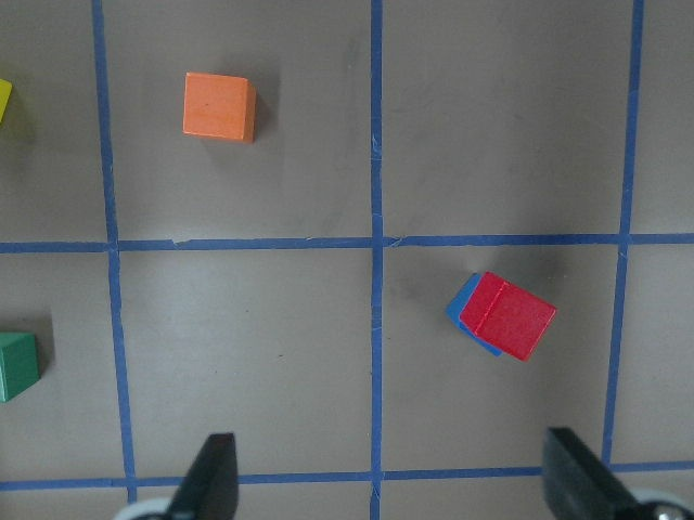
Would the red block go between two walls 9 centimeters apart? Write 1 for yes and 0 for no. 1
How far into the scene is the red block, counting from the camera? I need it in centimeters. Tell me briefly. 39.6 centimeters.
